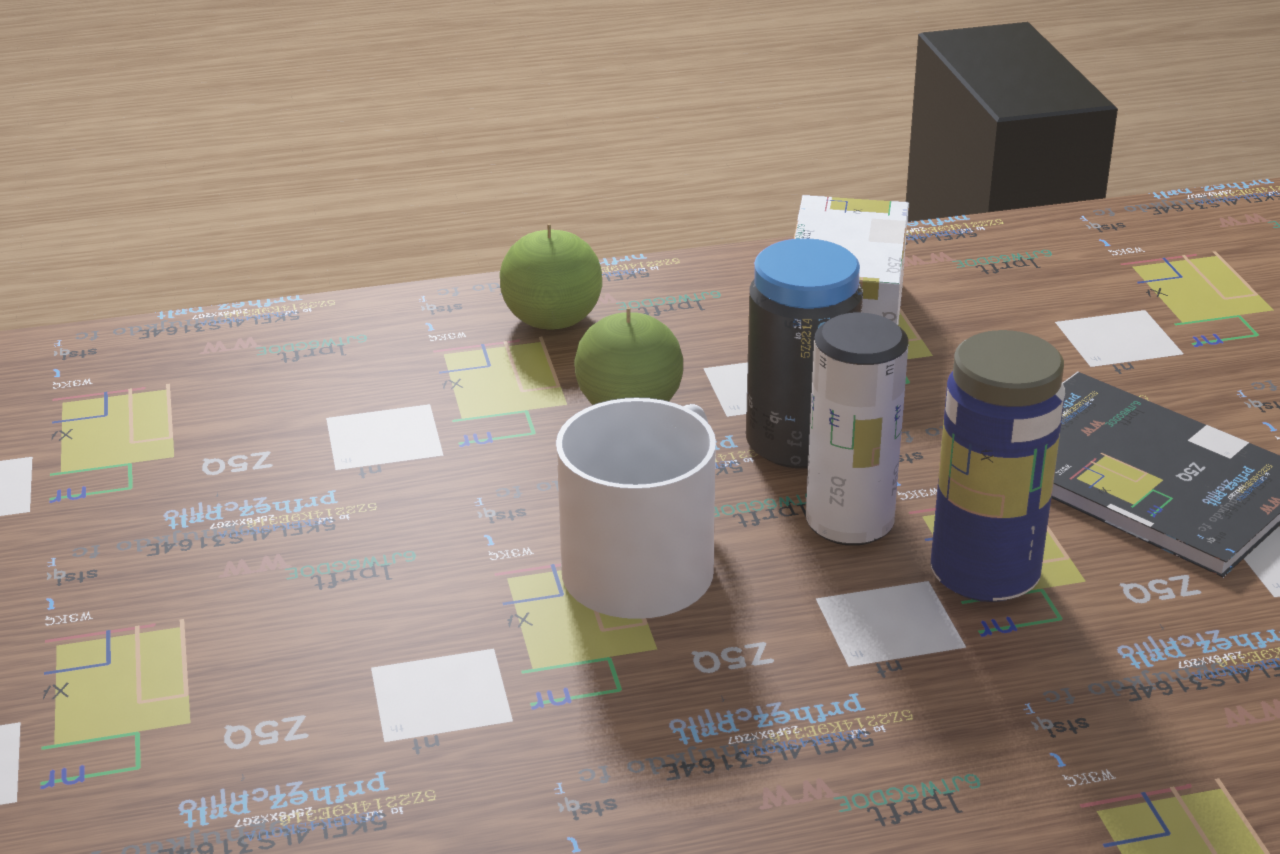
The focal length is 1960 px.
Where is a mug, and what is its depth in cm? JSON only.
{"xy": [637, 526], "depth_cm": 107.3}
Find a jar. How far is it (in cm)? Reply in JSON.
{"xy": [997, 464], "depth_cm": 105.9}
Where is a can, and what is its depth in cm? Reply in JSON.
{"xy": [855, 427], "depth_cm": 111.2}
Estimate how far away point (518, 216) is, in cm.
308.8
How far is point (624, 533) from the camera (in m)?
1.08
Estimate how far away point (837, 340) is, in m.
1.10
